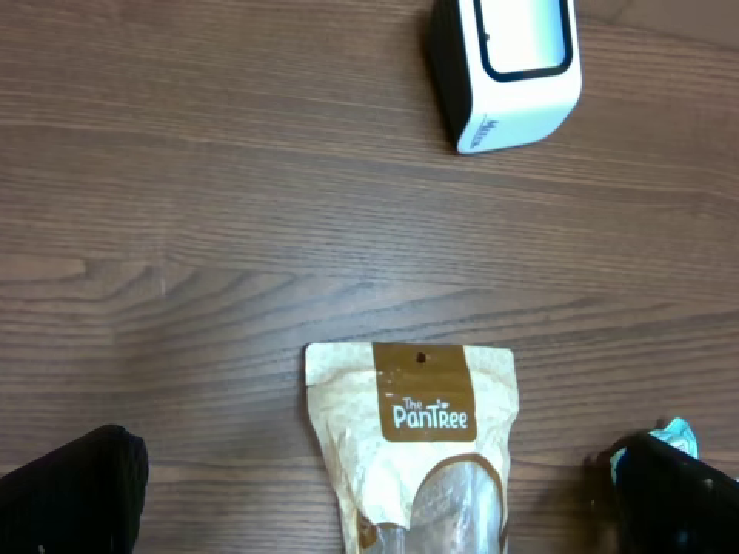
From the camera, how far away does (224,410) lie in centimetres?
31.8

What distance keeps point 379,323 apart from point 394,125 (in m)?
0.153

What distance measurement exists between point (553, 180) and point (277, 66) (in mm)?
234

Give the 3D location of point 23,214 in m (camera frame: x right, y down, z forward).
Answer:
(-0.215, -0.039, 0.313)

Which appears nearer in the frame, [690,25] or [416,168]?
[416,168]

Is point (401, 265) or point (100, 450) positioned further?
point (401, 265)

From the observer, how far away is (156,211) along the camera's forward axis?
0.331 meters

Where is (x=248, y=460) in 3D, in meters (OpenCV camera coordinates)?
(-0.076, 0.116, 0.316)

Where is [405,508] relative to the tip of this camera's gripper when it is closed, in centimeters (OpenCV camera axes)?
(2.1, 10.3, 19.9)

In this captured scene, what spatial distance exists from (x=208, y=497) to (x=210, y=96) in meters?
0.268

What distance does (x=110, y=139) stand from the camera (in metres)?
0.333

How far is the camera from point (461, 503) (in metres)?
0.317

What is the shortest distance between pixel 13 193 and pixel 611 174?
444mm

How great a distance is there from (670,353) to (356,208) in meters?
0.281

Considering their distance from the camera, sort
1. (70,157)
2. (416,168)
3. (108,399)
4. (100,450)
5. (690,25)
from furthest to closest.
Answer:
(690,25)
(416,168)
(70,157)
(108,399)
(100,450)

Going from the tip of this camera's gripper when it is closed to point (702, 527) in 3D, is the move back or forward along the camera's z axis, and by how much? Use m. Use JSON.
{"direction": "back", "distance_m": 0.023}

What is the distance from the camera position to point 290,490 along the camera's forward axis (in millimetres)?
318

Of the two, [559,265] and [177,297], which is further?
[559,265]

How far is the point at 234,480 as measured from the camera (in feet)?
1.024

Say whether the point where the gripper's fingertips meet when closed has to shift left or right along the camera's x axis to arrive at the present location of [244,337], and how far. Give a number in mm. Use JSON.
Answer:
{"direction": "left", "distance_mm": 83}

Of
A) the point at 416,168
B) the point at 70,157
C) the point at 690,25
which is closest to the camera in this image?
the point at 70,157

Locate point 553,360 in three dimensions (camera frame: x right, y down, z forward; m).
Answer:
(0.140, 0.064, 0.376)

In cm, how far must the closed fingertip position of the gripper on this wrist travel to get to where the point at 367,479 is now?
21.0

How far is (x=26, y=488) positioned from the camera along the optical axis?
2.70 inches

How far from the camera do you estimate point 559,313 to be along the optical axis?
0.385 m

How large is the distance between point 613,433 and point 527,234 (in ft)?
0.543

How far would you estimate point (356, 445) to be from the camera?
29.4 cm
